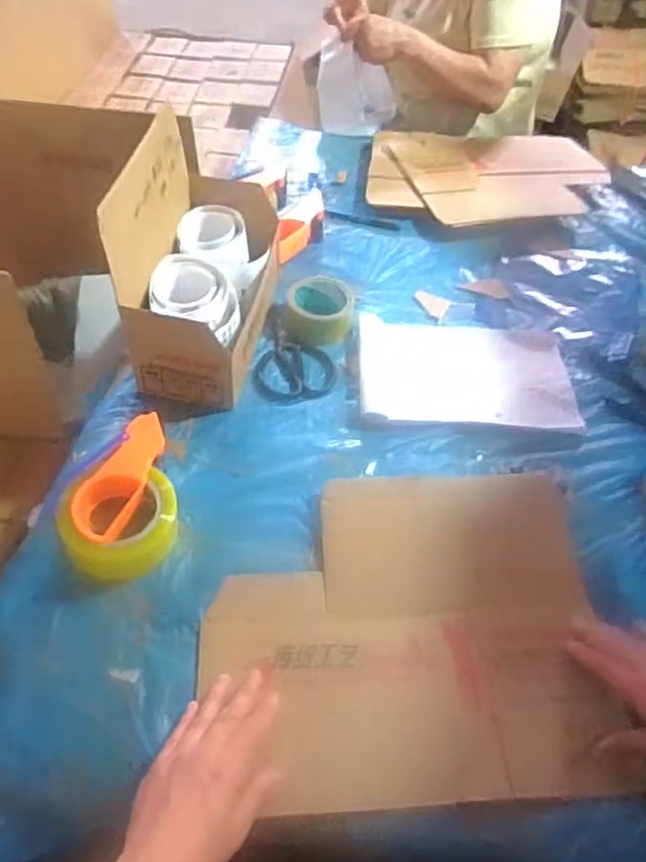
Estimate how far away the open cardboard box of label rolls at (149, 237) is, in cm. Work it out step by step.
Opposite edges: (159, 109), (232, 407)
True size ≈ 37.7 cm
Size in pixels = √((232 − 159)² + (407 − 109)²) = 307 px
Focal length ≈ 630 px
Depth = focal length × true size ÷ size in pixels = 630 × 37.7 ÷ 307 = 77.4 cm
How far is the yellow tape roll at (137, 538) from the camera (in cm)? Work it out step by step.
Opposite edges: (56, 525), (178, 525)
True size ≈ 12.2 cm
Size in pixels = 178 − 56 = 122 px
Depth = focal length × true size ÷ size in pixels = 630 × 12.2 ÷ 122 = 63.0 cm
